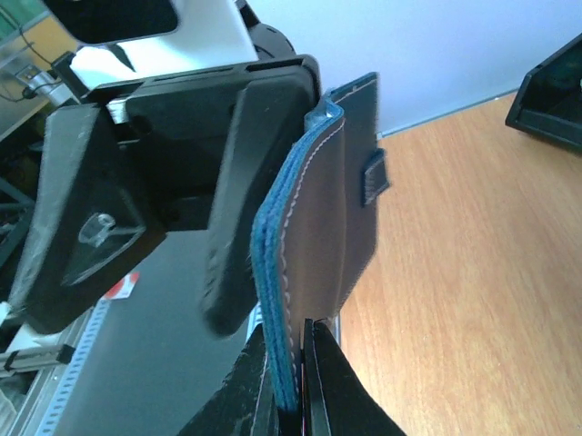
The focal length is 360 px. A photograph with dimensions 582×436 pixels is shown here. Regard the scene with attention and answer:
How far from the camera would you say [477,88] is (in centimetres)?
62.8

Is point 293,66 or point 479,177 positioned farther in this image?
point 479,177

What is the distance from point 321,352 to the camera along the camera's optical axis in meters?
0.073

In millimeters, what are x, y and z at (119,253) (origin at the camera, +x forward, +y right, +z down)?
(132, -62, 14)

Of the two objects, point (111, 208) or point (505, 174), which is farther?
point (505, 174)

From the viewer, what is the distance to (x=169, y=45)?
14.1 cm

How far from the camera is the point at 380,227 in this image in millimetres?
508

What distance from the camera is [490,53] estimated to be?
582mm

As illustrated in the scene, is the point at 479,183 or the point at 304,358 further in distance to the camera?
the point at 479,183

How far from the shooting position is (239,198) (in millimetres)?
92

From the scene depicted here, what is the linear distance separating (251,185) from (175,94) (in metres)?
0.057

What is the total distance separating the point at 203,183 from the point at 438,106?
62.7 cm

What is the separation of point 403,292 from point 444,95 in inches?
15.92

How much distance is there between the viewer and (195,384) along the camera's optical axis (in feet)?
1.573

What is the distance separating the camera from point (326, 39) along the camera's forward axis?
0.588 meters

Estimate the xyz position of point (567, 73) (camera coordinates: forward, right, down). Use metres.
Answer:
(0.467, 0.369, -0.188)

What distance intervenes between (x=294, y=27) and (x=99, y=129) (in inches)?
21.05
